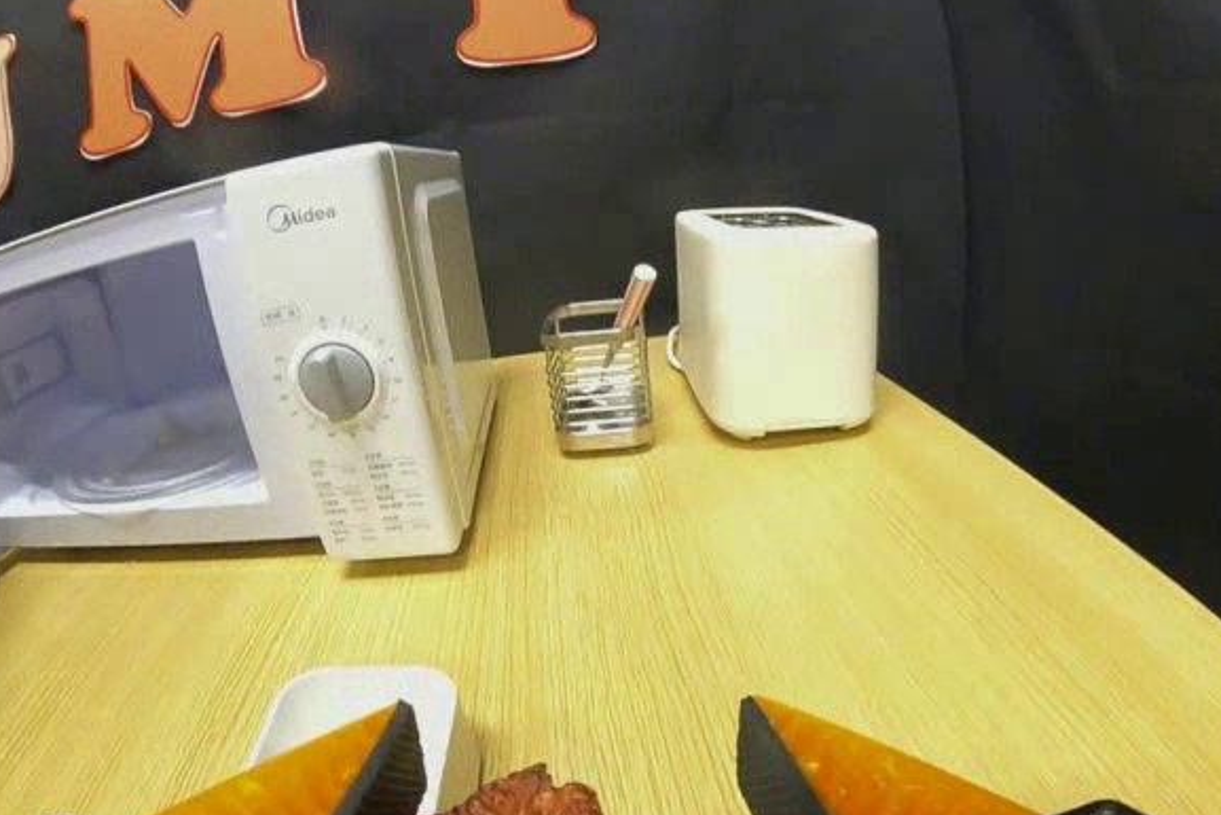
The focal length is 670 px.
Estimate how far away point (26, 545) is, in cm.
36.8
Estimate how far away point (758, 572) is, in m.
0.311
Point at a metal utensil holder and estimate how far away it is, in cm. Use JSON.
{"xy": [597, 360], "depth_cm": 46.7}
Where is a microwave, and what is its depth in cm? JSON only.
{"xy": [305, 365], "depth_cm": 29.4}
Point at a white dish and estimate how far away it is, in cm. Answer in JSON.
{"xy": [324, 699], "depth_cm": 20.3}
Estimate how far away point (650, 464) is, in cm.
44.3
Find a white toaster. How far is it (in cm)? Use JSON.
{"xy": [777, 265], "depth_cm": 38.2}
